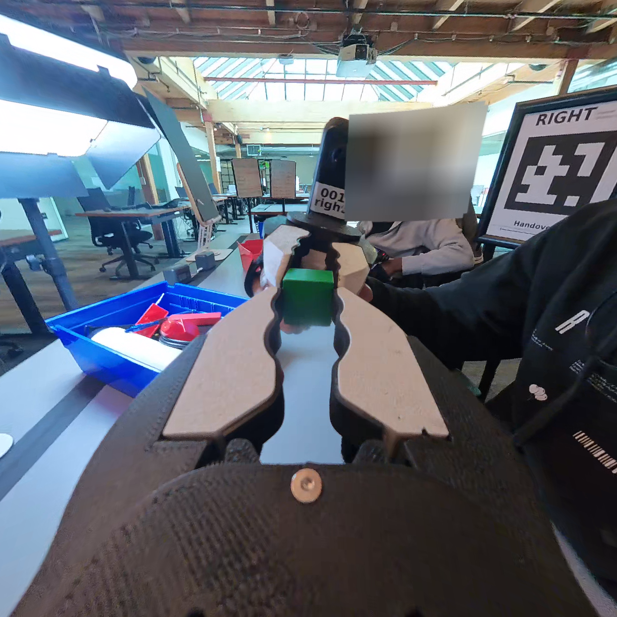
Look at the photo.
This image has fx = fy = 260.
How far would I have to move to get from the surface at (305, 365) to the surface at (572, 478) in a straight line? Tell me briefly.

roughly 34 centimetres

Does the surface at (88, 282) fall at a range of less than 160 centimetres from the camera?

no

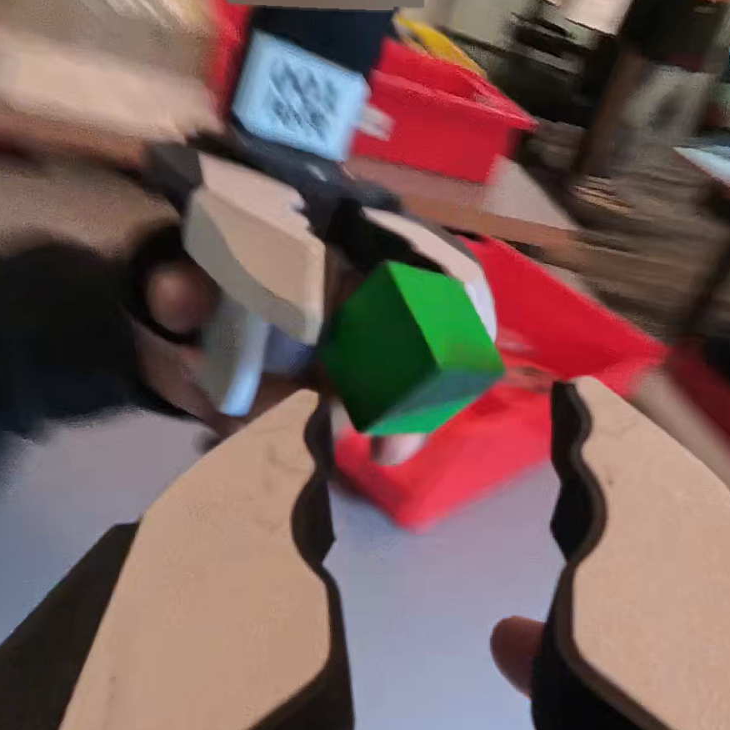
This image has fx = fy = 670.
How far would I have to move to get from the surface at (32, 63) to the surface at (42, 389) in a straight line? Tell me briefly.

roughly 68 centimetres

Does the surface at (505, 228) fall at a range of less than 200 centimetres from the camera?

yes

